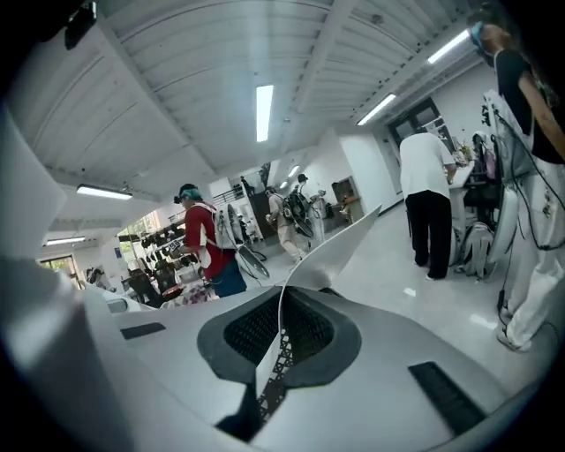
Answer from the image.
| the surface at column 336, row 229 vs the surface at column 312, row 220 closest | the surface at column 312, row 220 |
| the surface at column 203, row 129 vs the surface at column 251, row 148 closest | the surface at column 203, row 129 |
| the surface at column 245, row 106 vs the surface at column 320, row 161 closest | the surface at column 245, row 106 |
